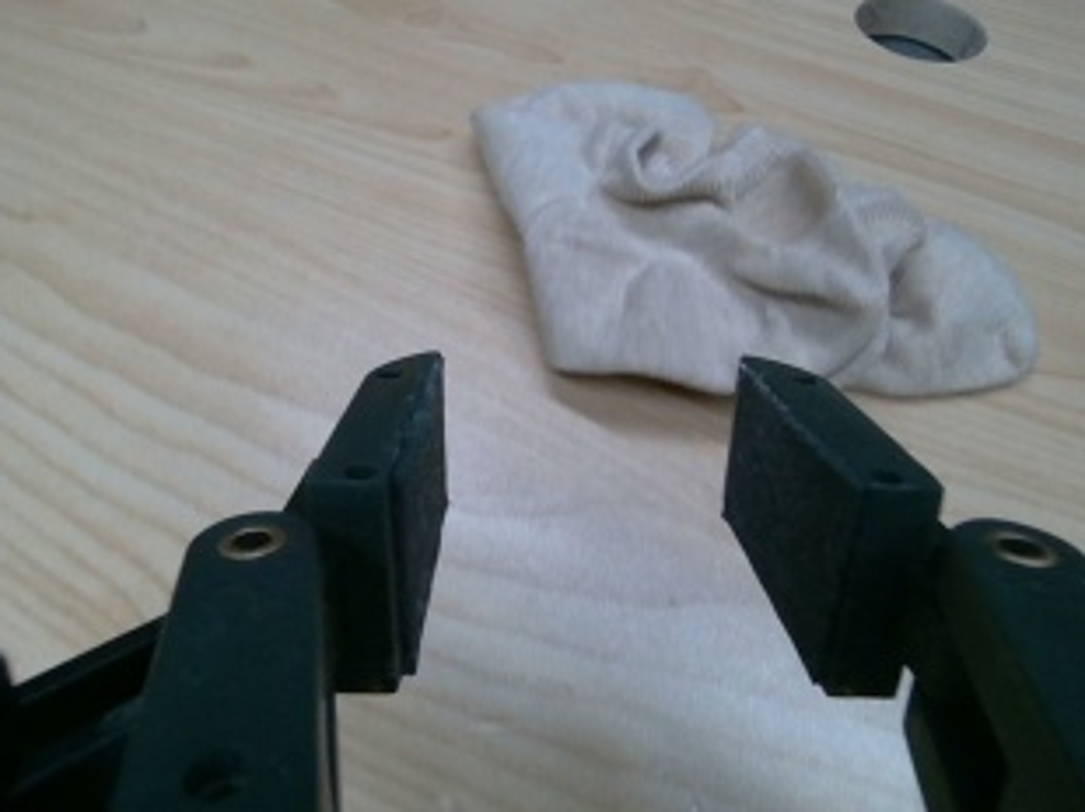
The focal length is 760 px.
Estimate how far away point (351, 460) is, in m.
0.078
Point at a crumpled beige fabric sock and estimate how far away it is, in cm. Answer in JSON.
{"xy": [747, 236], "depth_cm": 18.1}
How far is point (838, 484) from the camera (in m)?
0.076
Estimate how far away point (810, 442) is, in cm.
8.2
